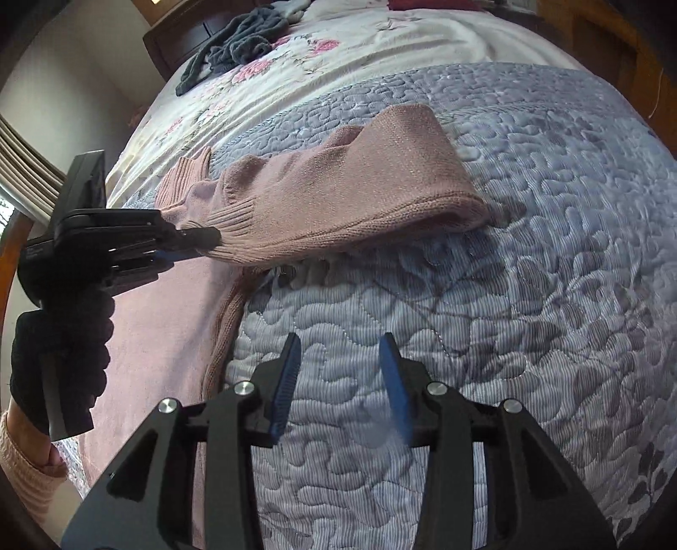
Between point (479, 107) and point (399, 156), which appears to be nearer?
point (399, 156)

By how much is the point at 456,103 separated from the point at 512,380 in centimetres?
27.7

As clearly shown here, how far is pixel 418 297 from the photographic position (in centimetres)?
15.3

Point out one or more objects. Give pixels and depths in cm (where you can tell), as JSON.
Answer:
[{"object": "white floral bedspread", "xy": [295, 63], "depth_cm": 47.0}, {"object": "dark grey garment", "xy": [237, 46]}]

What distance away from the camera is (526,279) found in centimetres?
13.1

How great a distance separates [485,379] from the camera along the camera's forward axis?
0.395ft

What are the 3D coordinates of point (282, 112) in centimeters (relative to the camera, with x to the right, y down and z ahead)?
(-9.2, -27.0, 35.6)

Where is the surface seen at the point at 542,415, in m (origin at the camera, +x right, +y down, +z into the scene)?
(0.113, 0.077, 0.095)

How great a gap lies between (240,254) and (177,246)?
0.055 metres

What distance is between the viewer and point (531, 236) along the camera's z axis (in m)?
0.139

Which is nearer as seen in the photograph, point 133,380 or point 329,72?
point 133,380

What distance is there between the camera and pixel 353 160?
188 millimetres

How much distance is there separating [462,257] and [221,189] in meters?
0.280

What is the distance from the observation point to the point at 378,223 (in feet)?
0.501

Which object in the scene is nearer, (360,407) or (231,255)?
(360,407)

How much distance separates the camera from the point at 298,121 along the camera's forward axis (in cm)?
32.1

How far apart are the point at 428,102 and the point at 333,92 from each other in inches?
6.28

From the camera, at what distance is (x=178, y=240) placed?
18.1 centimetres
